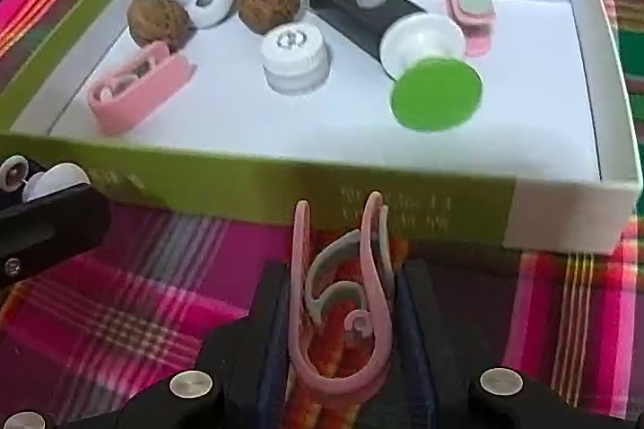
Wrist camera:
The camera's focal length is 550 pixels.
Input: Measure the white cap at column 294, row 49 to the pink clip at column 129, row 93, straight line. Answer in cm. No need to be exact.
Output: About 7 cm.
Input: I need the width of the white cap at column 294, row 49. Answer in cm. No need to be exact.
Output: About 3 cm.
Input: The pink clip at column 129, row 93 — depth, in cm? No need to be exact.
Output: About 22 cm.
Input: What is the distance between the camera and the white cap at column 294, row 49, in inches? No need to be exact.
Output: About 9 in.
